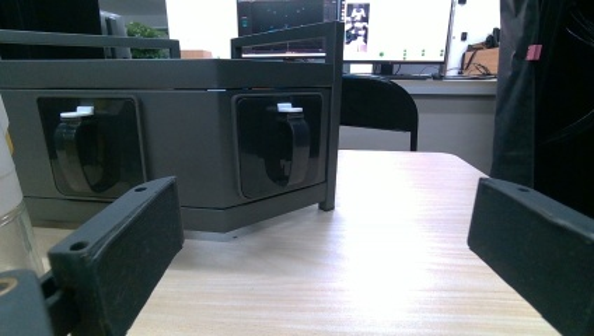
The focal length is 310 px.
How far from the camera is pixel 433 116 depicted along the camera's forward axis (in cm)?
156.1

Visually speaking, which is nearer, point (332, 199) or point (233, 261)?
point (233, 261)

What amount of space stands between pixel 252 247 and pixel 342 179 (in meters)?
0.201

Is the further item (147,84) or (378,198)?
(378,198)

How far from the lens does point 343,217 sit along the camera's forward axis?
29.1 cm

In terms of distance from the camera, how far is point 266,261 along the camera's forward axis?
0.217m

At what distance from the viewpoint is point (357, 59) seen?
5.807 ft

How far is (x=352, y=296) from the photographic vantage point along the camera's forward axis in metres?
0.182

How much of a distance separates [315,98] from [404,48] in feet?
5.496

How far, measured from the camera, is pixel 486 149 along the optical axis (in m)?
1.559

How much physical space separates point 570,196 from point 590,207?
0.063 meters

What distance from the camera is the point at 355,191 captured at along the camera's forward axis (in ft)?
1.203

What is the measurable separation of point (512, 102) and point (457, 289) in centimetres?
129.3

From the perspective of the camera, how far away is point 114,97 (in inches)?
8.54

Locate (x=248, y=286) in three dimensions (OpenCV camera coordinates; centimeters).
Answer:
(-3.0, 7.4, 18.9)

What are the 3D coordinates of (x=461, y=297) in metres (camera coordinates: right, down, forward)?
(0.099, 0.078, 0.182)

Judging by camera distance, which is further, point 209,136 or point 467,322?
point 209,136

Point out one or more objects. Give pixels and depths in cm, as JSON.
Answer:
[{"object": "rack", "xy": [174, 132], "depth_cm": 21.6}]
